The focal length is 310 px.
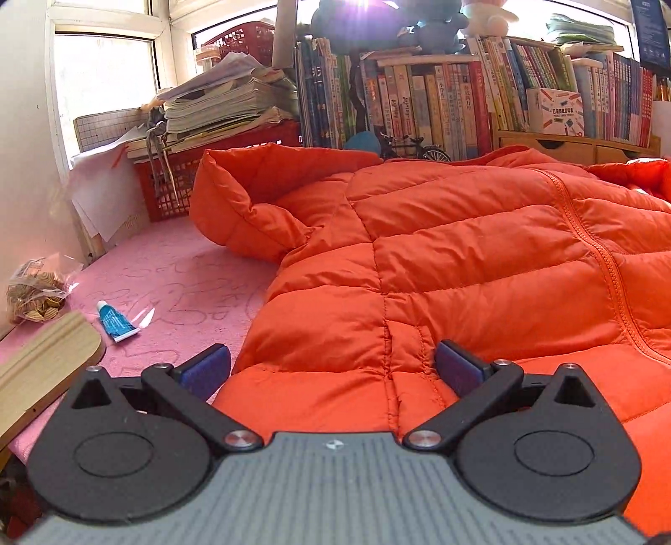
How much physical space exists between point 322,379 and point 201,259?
27.3 centimetres

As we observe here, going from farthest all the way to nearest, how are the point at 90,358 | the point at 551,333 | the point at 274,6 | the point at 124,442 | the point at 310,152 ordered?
the point at 274,6
the point at 310,152
the point at 90,358
the point at 551,333
the point at 124,442

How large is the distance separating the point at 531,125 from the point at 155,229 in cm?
78.7

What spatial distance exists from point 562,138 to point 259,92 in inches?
22.63

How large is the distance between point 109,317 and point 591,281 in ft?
1.233

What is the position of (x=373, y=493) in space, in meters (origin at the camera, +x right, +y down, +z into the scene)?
(0.007, 0.039, 0.044)

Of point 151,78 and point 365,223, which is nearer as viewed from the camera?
point 365,223

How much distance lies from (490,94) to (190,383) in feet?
2.245

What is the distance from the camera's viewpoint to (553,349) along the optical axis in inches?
5.07

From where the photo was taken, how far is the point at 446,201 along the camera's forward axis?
0.212 meters

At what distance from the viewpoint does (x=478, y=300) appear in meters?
0.157

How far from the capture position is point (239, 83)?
1.490ft

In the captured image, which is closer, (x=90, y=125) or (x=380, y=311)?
(x=380, y=311)

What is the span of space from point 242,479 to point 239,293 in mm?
219

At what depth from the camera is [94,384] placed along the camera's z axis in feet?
0.230

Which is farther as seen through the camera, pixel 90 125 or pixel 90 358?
pixel 90 125

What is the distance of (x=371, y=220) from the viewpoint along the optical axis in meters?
0.229

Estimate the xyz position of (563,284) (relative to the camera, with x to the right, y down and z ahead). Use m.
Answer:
(0.129, 0.007, 0.142)

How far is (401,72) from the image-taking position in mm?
489

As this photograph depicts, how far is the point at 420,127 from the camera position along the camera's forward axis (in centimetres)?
55.3

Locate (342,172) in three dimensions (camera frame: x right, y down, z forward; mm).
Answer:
(9, -109, 332)

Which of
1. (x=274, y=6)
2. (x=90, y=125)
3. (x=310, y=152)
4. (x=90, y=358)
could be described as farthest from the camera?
(x=274, y=6)

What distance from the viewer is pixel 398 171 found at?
0.290 meters
